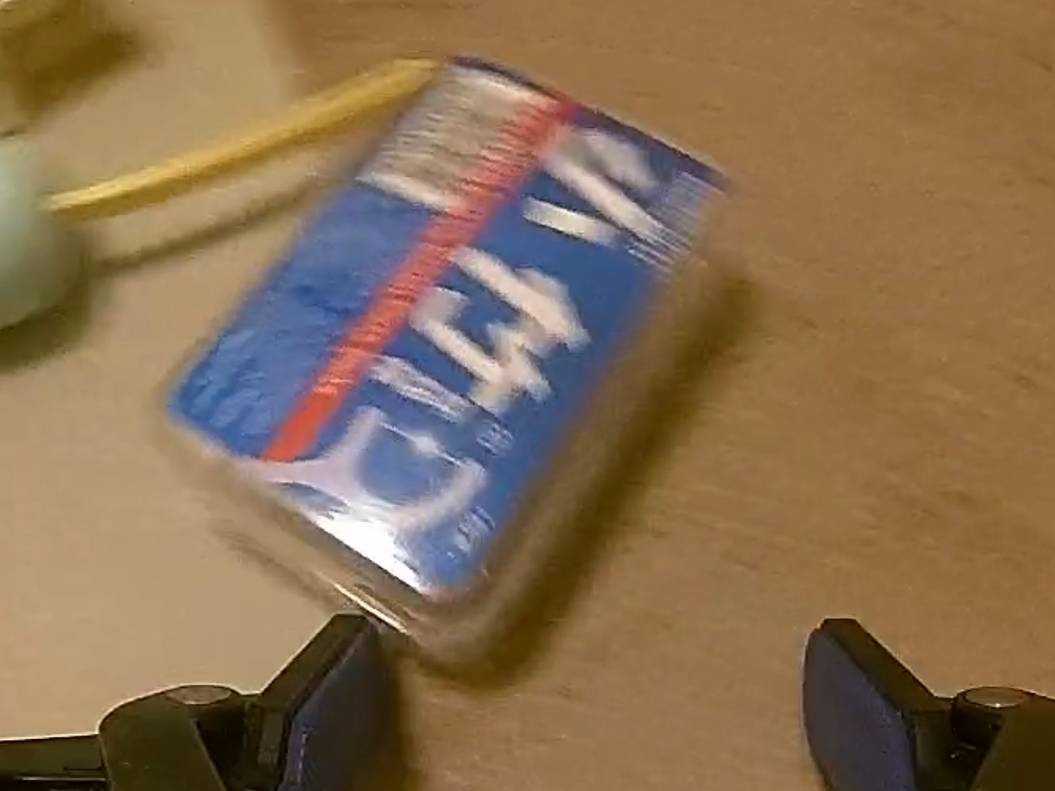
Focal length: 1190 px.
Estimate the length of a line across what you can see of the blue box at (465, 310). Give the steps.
Real size ~ 8.0 cm
Edge pixels: (295, 578), (594, 110)
Apparent size = sqrt((594 - 295)**2 + (578 - 110)**2) = 555 px
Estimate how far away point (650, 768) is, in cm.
16.2
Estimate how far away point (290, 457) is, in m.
0.147
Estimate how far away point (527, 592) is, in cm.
17.3
